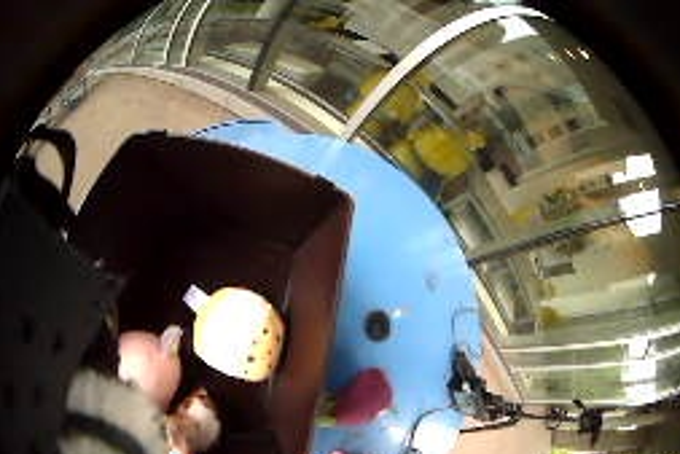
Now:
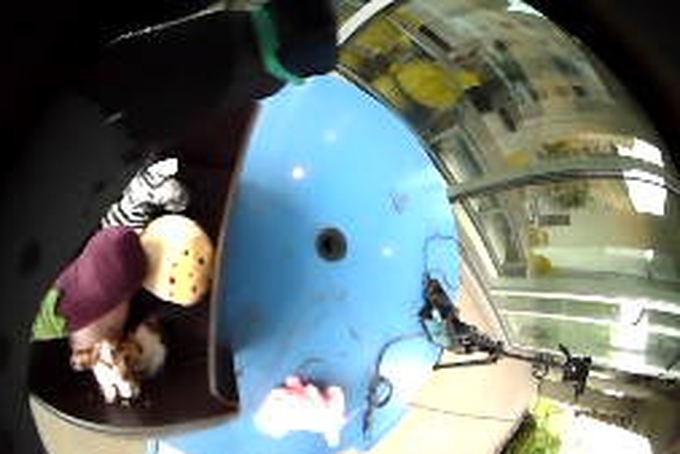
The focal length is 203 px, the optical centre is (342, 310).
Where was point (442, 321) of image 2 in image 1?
[471, 393]
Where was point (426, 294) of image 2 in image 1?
[455, 367]
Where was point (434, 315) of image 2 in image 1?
[463, 388]
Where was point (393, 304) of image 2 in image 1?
[426, 379]
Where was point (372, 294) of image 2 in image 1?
[409, 370]
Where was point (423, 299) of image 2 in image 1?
[452, 372]
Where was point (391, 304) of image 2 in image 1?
[424, 379]
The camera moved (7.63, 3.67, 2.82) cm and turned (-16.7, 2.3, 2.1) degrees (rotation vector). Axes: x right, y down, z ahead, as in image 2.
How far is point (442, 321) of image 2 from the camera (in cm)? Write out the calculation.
Match in image 1: (471, 393)
Lens distortion: too large to triangulate
Depth by eye ≈ 51.2 cm
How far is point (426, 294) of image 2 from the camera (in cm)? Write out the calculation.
Match in image 1: (455, 367)
Lens distortion: too large to triangulate
Depth by eye ≈ 56.4 cm
